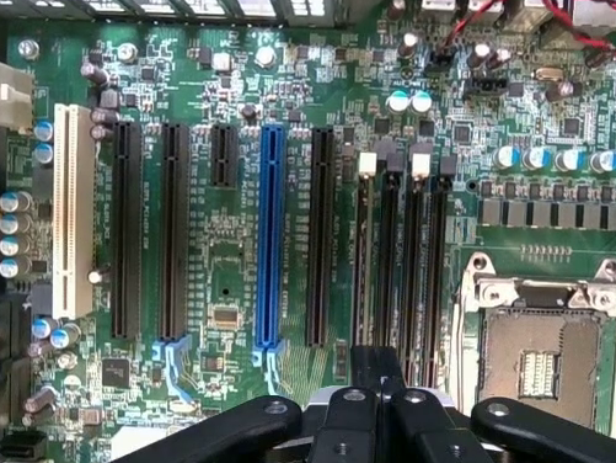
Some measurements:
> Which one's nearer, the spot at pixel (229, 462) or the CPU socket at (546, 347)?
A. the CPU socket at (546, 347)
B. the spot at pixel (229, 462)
B
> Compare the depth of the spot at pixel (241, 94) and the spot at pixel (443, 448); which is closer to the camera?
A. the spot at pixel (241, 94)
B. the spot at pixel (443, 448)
B
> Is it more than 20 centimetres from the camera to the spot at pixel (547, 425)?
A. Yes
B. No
B
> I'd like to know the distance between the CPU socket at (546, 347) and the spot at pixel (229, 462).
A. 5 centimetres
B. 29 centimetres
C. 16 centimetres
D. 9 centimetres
C
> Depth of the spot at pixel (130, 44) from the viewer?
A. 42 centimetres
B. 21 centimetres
B
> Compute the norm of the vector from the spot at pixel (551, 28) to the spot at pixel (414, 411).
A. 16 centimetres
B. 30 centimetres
A
